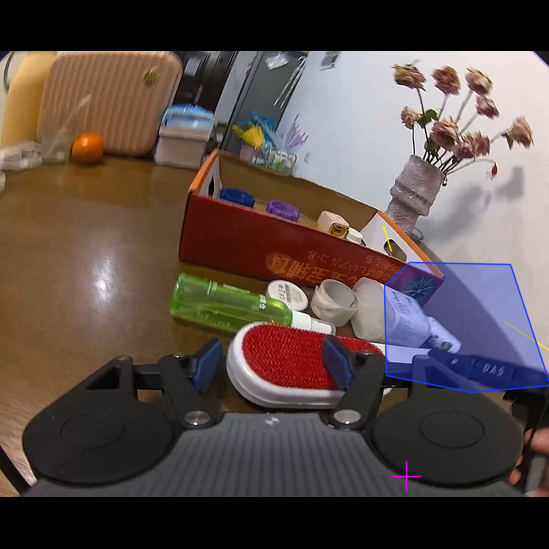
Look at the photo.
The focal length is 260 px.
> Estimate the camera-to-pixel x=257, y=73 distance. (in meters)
Approx. 2.160 m
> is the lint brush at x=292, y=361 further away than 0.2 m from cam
No
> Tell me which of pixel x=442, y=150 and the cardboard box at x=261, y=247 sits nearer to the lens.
The cardboard box at x=261, y=247
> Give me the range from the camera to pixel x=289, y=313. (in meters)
Approx. 0.187 m
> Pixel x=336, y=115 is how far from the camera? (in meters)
Approx. 1.486 m
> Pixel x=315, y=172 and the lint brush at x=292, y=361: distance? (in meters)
Approx. 1.732 m
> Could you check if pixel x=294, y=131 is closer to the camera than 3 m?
Yes
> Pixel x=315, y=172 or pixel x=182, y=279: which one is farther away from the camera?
Pixel x=315, y=172
